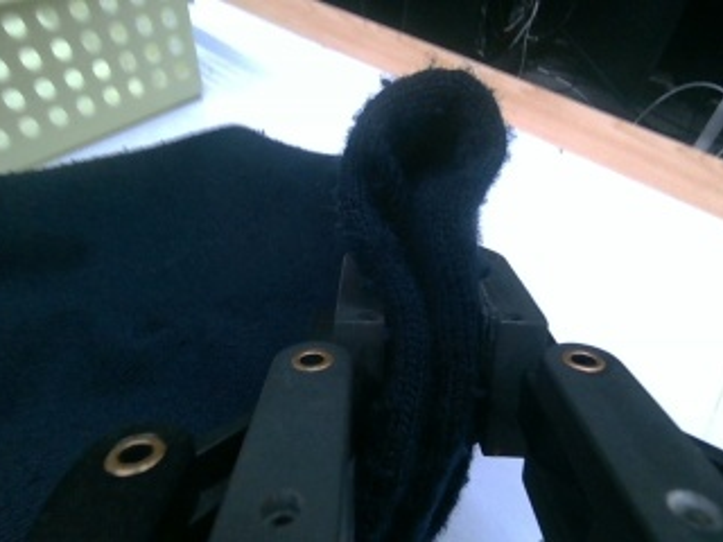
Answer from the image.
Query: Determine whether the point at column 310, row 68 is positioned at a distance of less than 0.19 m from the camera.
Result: no
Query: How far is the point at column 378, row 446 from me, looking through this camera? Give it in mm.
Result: 76 mm
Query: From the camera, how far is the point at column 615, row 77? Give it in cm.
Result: 146.3 cm
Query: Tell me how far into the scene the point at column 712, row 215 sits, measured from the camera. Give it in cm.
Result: 27.3 cm
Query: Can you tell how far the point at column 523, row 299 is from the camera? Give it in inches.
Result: 3.3 in
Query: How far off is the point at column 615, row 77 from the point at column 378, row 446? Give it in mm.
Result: 1705 mm
